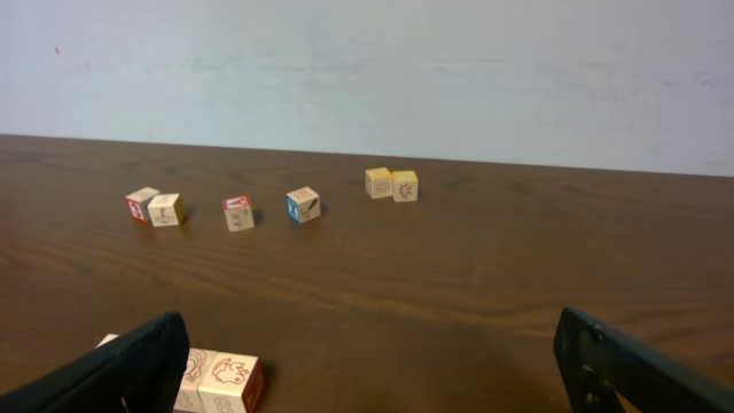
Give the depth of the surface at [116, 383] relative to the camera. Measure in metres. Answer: About 0.070 metres
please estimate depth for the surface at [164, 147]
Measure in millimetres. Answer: About 669 millimetres
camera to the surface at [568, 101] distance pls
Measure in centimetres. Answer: About 50.4 centimetres
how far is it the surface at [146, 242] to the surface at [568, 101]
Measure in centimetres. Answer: About 56.3 centimetres
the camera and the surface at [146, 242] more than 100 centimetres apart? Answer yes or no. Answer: No
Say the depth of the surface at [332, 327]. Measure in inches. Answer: About 12.2 inches
